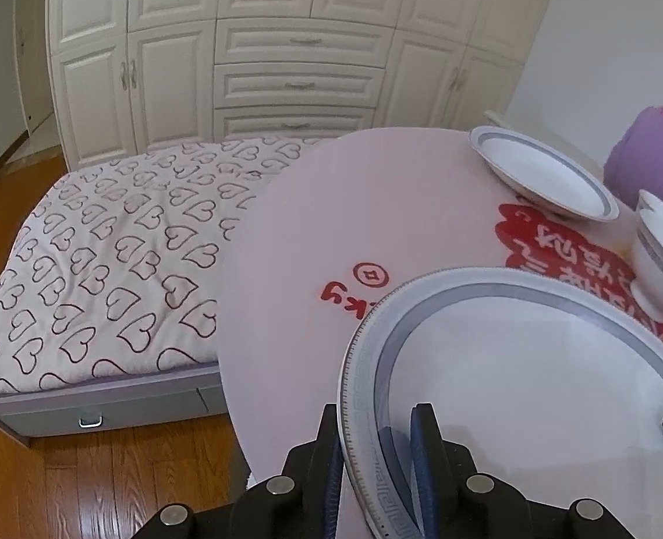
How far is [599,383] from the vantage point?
15.4 cm

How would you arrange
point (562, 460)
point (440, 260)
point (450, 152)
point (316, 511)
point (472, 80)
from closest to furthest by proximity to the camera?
1. point (316, 511)
2. point (562, 460)
3. point (440, 260)
4. point (450, 152)
5. point (472, 80)

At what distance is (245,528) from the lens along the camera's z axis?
0.191ft

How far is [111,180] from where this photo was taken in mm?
1078

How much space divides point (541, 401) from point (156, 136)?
1.864 meters

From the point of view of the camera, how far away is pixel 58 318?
0.660 m

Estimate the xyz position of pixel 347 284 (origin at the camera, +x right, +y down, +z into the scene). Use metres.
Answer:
(0.010, 0.009, 0.226)

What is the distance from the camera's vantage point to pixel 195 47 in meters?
1.312

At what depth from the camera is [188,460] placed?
0.787 m

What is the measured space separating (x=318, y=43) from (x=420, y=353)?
165.2cm

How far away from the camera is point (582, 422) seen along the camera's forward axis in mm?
141

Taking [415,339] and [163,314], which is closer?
[415,339]

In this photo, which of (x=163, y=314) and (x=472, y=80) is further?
(x=472, y=80)

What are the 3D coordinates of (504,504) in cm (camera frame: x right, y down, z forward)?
(3.6, 4.9, 5.9)

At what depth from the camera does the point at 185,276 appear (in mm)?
782

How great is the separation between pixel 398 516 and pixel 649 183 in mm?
743

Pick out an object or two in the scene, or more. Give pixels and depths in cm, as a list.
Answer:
- big plate [538, 406]: 14.6 cm

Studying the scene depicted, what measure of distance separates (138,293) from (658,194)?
3.525 ft
